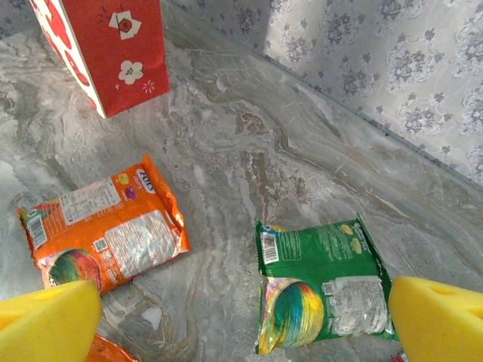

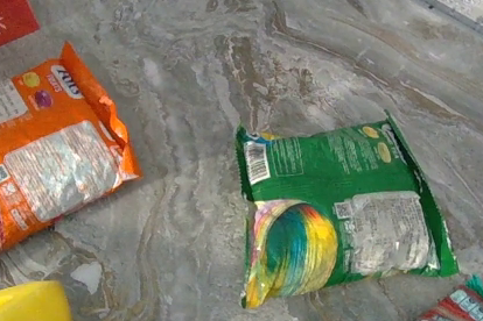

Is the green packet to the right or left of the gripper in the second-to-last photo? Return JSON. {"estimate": "right"}
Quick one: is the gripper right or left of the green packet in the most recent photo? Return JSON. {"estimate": "left"}
